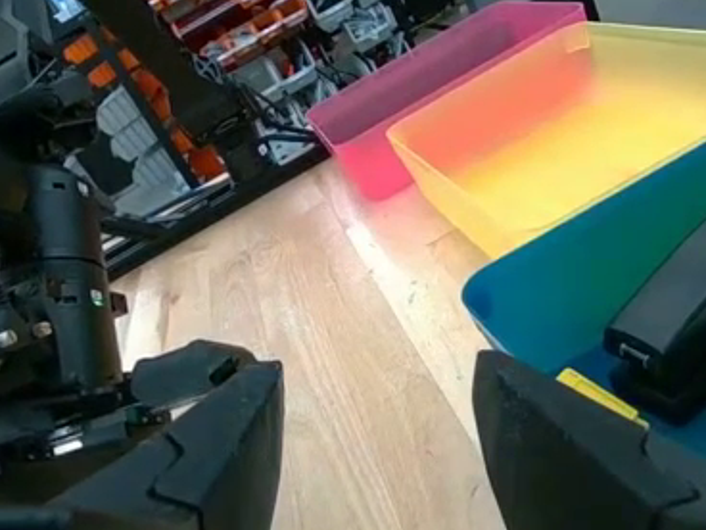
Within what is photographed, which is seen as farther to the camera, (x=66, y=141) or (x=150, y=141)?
(x=150, y=141)

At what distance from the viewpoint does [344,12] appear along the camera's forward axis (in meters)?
2.28

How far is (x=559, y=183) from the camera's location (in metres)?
0.46

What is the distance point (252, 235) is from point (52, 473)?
0.43 m

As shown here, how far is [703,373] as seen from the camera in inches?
10.05

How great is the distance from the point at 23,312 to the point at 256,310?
29.0cm

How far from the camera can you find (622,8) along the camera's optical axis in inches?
134.12

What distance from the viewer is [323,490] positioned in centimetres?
31.8

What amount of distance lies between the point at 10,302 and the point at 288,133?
0.58m

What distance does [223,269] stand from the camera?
624 mm

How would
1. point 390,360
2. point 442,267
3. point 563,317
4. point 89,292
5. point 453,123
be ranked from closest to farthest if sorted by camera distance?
point 89,292 → point 563,317 → point 390,360 → point 442,267 → point 453,123

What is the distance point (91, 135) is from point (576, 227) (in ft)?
0.81

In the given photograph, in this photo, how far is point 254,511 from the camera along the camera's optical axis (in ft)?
0.26

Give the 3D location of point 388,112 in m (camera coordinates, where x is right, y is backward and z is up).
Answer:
(0.039, -0.720, 0.175)

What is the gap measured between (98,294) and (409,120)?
0.32 metres

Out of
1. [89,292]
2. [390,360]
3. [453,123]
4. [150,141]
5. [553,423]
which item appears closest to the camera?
[553,423]

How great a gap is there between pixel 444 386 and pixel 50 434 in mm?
199

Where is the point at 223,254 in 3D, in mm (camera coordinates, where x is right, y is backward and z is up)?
(-140, -659, 11)

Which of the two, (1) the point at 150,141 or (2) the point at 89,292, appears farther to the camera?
(1) the point at 150,141

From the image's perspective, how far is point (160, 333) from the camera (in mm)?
570

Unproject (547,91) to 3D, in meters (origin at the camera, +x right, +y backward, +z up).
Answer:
(0.164, -0.536, 0.147)

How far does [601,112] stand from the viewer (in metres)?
0.52
